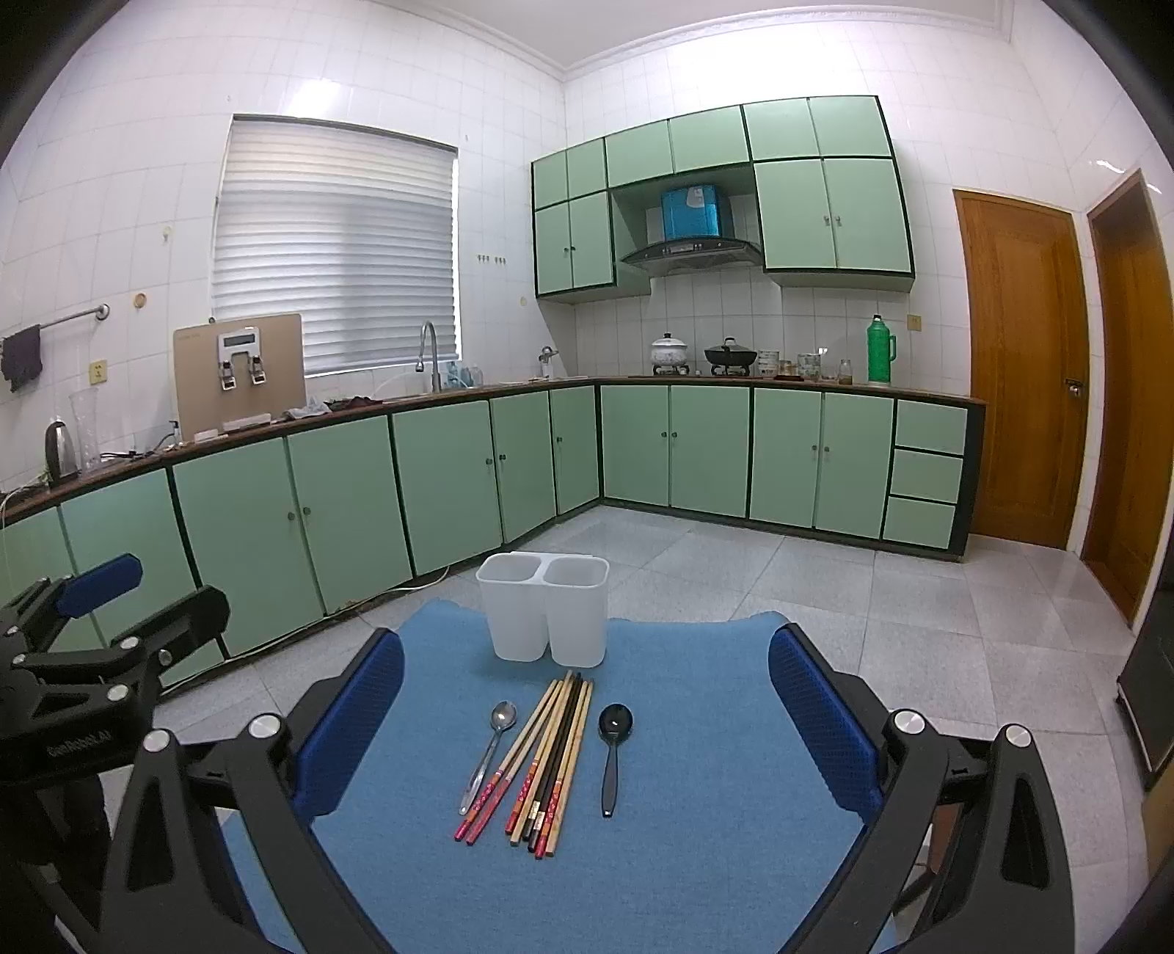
In a depth image where larger numbers mean farther from the camera, which would have the larger value, the black spoon seen at x=617, y=717 or the range hood?
=> The range hood.
Would a person facing the camera see the black spoon seen at x=617, y=717 to the left of the faucet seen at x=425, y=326?
=> Yes.
So that the arms' paths don't cross, which object should the left-hand arm in the image handle, the faucet or the black spoon seen at x=617, y=717?
=> The faucet.
